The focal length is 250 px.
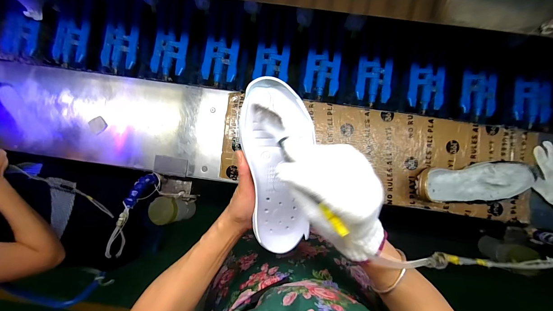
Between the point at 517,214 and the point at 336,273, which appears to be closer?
the point at 336,273

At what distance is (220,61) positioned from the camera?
69.0 centimetres

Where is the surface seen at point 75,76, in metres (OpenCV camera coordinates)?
(-0.527, -0.207, 0.658)

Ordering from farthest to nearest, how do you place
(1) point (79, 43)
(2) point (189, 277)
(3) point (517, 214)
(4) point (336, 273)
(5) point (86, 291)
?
(5) point (86, 291) > (1) point (79, 43) > (3) point (517, 214) > (4) point (336, 273) > (2) point (189, 277)

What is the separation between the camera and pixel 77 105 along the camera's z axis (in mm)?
658

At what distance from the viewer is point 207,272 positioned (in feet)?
1.199

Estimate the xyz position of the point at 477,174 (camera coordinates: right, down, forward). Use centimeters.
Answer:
(49.8, 4.7, 62.3)

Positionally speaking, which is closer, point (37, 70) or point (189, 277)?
point (189, 277)

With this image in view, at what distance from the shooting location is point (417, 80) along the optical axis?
2.252 ft

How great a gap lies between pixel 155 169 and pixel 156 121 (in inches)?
5.05

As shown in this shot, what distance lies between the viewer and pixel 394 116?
0.641 meters

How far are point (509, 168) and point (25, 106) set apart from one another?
1.269 meters

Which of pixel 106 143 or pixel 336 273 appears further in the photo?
pixel 106 143

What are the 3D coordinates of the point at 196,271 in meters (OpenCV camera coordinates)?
(-0.113, 0.164, 0.355)

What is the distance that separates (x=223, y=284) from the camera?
0.432 m

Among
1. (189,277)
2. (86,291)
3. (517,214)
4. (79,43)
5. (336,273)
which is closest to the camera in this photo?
(189,277)

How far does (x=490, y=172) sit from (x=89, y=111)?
1.026 m

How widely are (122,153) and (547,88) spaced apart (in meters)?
1.177

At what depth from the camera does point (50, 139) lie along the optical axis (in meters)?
0.669

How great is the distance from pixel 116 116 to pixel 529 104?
1.119 meters

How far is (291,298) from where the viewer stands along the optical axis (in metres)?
0.263

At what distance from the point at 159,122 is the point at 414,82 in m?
0.694

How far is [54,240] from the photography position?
617 mm
